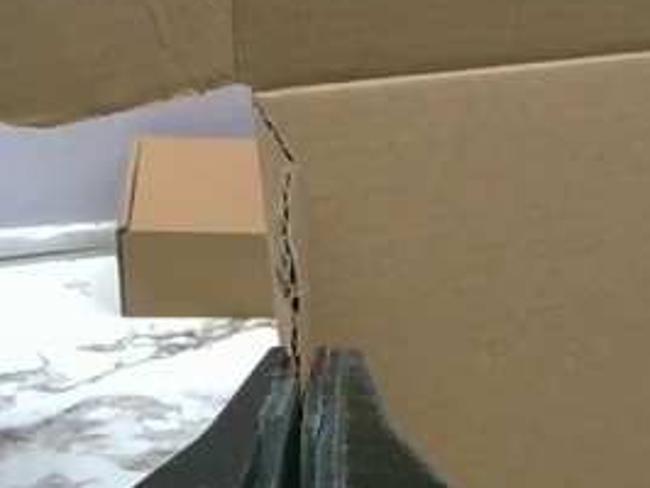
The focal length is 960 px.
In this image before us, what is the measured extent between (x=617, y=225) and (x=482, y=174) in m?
0.032

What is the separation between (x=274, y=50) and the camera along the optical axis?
151mm

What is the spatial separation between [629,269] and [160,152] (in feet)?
1.142

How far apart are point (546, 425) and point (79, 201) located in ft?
1.279

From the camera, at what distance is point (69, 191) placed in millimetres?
527

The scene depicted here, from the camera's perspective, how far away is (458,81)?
0.163m

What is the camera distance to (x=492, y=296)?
0.180m

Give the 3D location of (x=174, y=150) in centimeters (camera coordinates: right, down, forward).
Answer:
(-7.8, -4.9, 50.4)

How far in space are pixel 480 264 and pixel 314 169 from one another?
38 millimetres

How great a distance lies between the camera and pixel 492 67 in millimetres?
165

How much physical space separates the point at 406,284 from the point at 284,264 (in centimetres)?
2.8

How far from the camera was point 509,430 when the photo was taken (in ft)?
0.621

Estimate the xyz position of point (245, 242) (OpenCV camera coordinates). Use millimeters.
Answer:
(-37, 0, 450)

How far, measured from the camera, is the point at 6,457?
1.270ft

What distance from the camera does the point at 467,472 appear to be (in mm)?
189

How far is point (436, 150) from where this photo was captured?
16.7 centimetres

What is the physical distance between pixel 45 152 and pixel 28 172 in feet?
0.047

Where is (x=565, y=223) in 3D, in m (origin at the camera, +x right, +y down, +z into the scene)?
(0.045, -0.004, 0.180)
